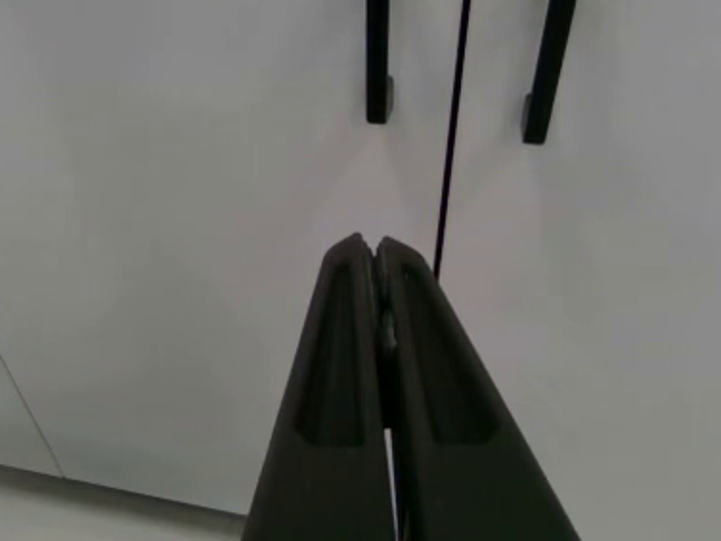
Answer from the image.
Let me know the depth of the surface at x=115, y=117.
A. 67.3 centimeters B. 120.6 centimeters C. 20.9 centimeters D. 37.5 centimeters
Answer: D.
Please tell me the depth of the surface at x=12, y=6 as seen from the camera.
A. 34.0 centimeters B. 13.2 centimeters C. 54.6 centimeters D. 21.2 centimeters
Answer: A.
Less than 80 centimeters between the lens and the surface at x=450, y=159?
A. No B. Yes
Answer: B.
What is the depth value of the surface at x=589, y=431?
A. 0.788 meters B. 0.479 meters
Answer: B.
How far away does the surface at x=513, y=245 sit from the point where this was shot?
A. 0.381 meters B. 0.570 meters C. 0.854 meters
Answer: A.
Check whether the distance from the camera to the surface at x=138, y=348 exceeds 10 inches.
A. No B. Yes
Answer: B.
